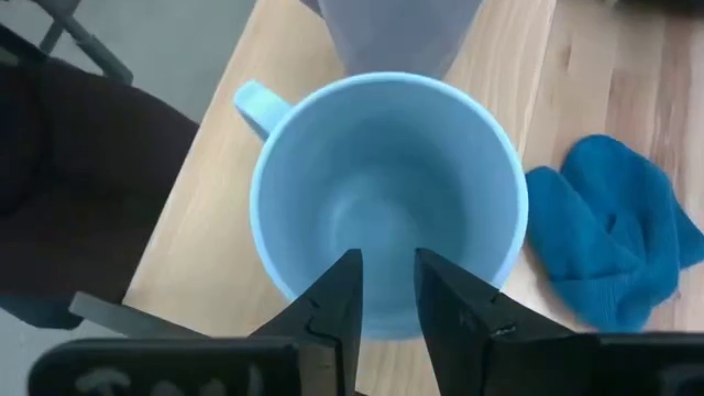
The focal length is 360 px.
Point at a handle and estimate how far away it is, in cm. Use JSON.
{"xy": [262, 108], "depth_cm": 14.0}
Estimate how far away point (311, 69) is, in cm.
23.0
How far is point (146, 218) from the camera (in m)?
0.624
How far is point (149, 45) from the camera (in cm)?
131.7
